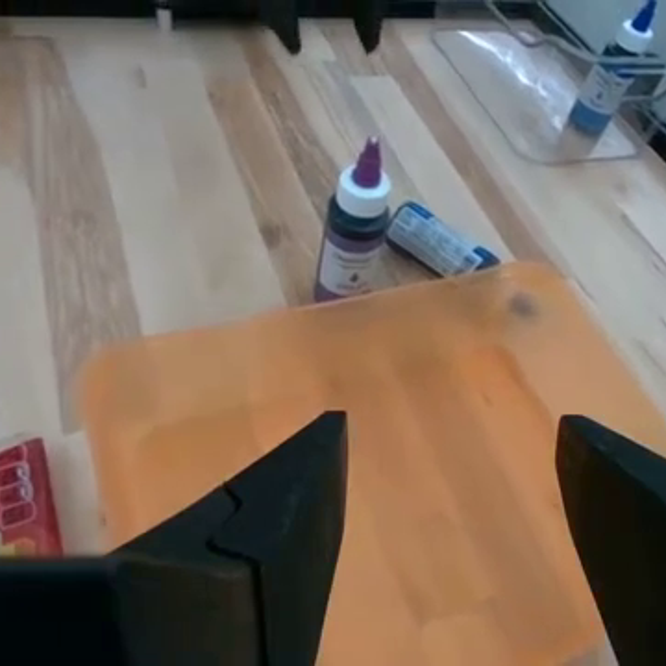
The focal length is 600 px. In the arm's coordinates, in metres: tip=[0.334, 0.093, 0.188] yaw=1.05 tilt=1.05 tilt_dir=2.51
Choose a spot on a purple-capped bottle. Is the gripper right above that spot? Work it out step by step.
Purple-capped bottle: at (354, 226)
Going straight down, the gripper lands at: (335, 661)
Gap right in the picture ≈ -0.011 m, ignoring height (the point only appears right of the landing spot because of the viewpoint)
Gap up in the picture ≈ 0.196 m
Picture right, in the arm's axes = (cos(yaw), sin(yaw)) = (cos(1.05), sin(1.05)) = (0.498, 0.867)
Picture up, in the arm's axes = (-sin(yaw), cos(yaw)) = (-0.867, 0.498)
Move = gap right * picture right + gap up * picture up = -0.011 * (0.498, 0.867) + 0.196 * (-0.867, 0.498) = (-0.175, 0.088) m
Target = tip + move = (0.334, 0.093) + (-0.175, 0.088) = (0.159, 0.181) m
Length of the move = sqrt((-0.175)^2 + 0.088^2) = 0.196 m
Lined up (within 0.02 m)? 0.196 >= 0.02, so no
